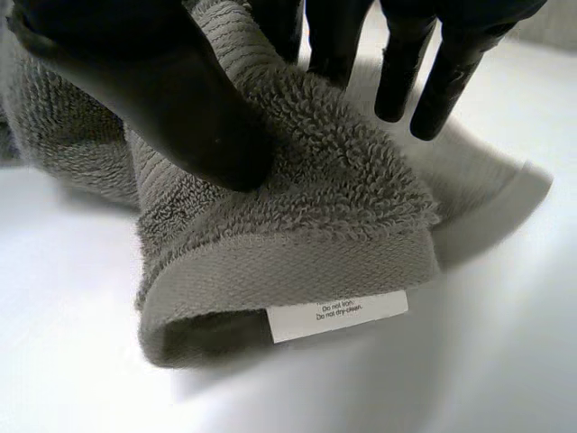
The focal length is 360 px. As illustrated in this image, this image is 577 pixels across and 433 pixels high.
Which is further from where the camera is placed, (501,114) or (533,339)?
(501,114)

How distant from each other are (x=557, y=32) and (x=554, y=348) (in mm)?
504

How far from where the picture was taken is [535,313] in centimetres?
22.5

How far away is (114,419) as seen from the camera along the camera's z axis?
0.191 metres

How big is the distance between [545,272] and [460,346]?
8.7 centimetres

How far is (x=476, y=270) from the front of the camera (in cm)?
24.5

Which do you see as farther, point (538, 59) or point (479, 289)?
point (538, 59)

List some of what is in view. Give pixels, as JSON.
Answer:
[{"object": "white label", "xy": [335, 314]}]

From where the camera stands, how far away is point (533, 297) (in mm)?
232

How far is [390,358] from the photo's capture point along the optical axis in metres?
0.212

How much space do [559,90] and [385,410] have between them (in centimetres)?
43.2

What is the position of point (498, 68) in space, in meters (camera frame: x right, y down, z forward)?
(0.279, -0.190, 0.461)

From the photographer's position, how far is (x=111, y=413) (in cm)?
19.3

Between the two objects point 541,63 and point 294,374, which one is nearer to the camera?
point 294,374

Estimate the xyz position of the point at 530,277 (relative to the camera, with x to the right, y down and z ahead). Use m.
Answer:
(0.168, 0.044, 0.241)

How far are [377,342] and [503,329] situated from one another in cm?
8.0

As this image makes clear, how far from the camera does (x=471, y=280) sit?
241 millimetres

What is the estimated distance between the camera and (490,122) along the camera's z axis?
354mm
